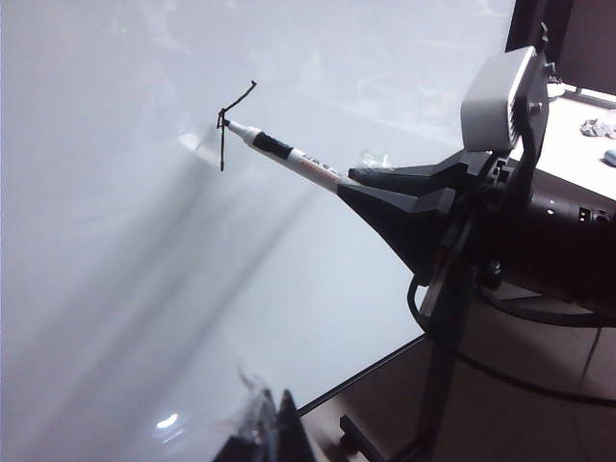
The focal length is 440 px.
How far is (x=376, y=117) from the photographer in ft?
1.41

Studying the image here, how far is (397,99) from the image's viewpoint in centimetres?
43.7

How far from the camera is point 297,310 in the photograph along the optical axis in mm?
490

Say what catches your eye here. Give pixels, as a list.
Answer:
- marker pen (290, 155)

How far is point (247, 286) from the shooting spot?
0.43 metres

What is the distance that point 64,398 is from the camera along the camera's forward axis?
14.42 inches

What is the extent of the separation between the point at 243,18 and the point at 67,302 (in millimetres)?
246

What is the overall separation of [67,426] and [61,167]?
0.24 metres

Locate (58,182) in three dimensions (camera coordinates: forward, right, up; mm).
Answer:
(287, -169, 33)

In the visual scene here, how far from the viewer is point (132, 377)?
397 mm

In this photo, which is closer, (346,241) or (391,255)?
(346,241)

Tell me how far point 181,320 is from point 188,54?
0.750ft

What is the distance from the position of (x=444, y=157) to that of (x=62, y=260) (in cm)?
40.8

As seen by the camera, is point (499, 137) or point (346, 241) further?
point (346, 241)

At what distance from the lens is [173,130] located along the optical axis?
317 millimetres

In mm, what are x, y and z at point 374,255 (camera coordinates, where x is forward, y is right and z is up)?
(529, 71, -28)

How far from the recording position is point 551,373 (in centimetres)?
152.2
